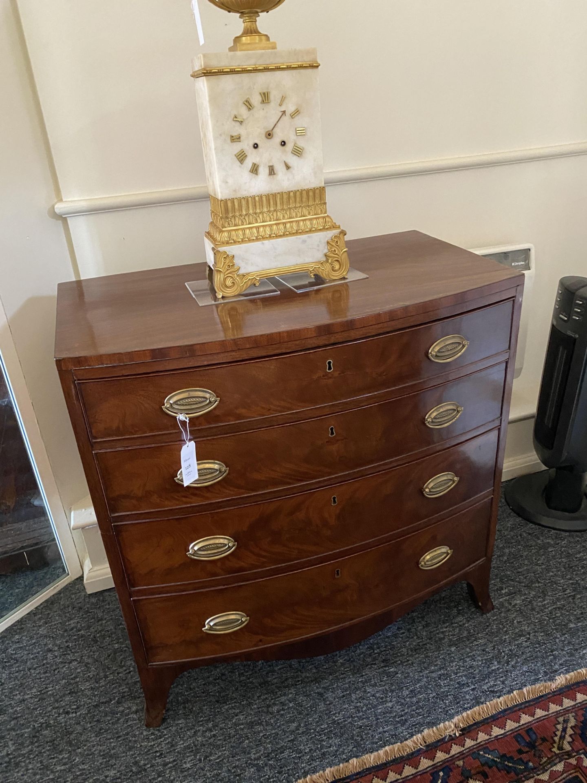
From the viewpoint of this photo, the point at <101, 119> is 184 centimetres away.
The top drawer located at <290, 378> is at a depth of 151 centimetres.
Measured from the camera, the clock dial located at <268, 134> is 159 centimetres away.
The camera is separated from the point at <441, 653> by 194 centimetres.
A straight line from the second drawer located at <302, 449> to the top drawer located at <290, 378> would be 15 centimetres long.
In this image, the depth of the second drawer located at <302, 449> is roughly 158 centimetres.
